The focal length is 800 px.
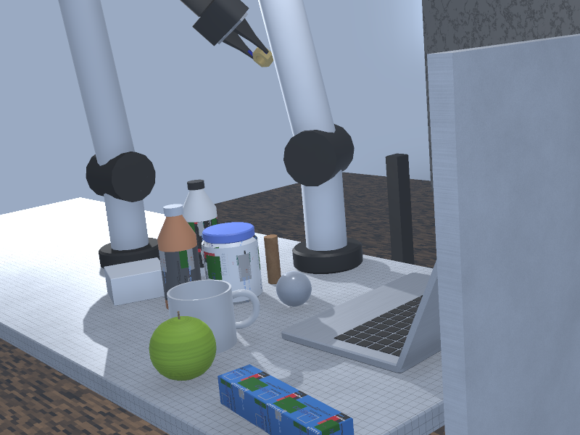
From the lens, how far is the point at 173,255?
1223 millimetres

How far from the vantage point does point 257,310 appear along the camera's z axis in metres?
1.10

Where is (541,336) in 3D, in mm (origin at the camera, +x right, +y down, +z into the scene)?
(191, 91, 609)

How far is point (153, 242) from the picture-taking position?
1.54 meters

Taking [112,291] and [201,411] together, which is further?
[112,291]

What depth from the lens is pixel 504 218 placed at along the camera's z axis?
1.832 feet

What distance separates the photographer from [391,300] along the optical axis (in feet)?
3.84

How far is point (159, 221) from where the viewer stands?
188.1 cm

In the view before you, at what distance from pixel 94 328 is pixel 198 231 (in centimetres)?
27.7

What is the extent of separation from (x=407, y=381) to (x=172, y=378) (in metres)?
0.28

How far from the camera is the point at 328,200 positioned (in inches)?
53.50

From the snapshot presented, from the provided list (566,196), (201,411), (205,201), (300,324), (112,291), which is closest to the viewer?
(566,196)

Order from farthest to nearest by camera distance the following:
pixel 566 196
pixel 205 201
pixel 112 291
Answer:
pixel 205 201 > pixel 112 291 > pixel 566 196

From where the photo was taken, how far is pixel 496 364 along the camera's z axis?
573 mm

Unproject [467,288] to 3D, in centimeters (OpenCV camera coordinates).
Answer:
(12.0, 4.8, 53.8)

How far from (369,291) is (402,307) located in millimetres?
126

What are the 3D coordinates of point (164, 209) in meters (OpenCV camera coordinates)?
(-0.192, -0.012, 1.228)

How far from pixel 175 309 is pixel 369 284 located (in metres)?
0.36

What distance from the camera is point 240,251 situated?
48.37 inches

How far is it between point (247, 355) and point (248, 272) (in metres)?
0.22

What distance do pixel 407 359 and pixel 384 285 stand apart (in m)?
0.30

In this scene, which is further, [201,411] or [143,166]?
[143,166]
